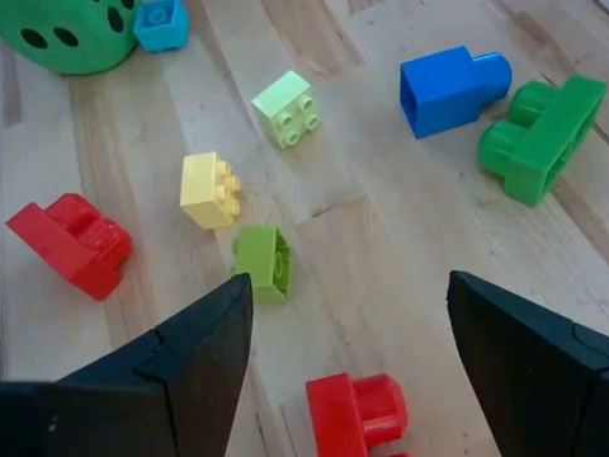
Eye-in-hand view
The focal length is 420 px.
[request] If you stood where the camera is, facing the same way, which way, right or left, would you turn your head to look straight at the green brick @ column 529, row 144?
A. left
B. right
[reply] B
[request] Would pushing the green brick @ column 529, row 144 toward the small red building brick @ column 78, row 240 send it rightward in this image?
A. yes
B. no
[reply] B
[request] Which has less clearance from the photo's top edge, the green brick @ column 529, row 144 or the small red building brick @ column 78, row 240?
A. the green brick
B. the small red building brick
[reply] A
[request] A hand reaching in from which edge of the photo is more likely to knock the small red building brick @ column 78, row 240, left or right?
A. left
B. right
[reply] A
